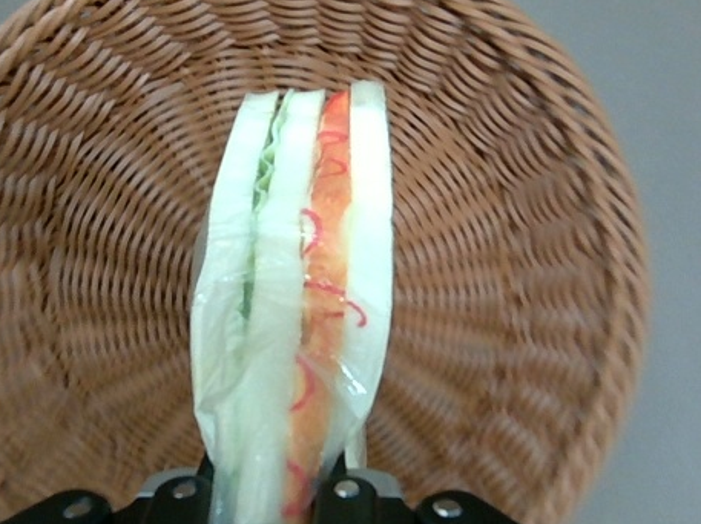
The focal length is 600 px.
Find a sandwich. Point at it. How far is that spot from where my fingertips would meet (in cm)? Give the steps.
Where the fingertips would meet: at (283, 443), depth: about 16.3 cm
Sandwich: at (293, 320), depth: about 13.2 cm
Forward = object depth - fingertip depth = 13.2 - 16.3 = -3.1 cm
Right of the fingertips: about 0.5 cm
Down from the fingertips: about -3.7 cm
Straight-line distance = sqrt(forward^2 + right^2 + down^2) = sqrt((-3.1)^2 + 0.5^2 + (-3.7)^2) = 4.9 cm
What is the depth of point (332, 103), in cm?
16.1
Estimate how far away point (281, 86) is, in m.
0.262
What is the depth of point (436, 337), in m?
0.273
